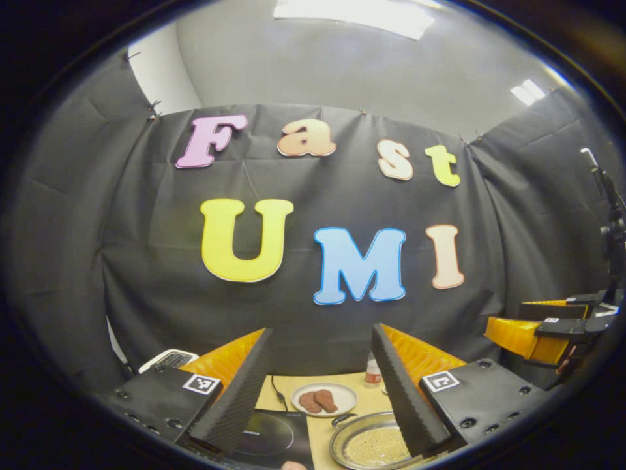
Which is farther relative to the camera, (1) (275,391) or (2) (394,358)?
(1) (275,391)

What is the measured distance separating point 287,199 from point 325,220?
173 millimetres

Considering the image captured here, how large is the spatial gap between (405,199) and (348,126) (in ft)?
1.80

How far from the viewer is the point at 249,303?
2.268ft

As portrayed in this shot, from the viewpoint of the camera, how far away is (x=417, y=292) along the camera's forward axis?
741 mm

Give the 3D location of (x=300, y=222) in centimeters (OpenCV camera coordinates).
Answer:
(-4.6, -5.4, 78.3)

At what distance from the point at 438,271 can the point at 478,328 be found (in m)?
0.45

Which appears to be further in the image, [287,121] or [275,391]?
[287,121]

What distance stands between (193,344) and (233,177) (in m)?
0.80

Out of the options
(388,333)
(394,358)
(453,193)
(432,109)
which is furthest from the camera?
(432,109)

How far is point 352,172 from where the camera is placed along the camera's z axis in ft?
2.83

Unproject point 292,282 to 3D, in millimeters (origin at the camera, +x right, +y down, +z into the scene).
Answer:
(-74, 195, 728)

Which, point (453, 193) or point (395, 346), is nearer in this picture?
point (395, 346)

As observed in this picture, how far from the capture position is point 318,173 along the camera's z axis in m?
0.85

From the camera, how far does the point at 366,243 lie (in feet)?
2.57

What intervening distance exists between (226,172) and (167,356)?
32.86 inches

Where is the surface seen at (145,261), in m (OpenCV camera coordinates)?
(-0.691, 0.121, 0.649)

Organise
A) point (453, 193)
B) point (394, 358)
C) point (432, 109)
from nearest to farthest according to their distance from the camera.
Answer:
point (394, 358) < point (453, 193) < point (432, 109)

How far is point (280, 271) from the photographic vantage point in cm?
73.1

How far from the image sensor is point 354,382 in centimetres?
59.1

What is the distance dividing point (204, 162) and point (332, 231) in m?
0.67

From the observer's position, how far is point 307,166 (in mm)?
852

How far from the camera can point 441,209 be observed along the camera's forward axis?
84.6 cm
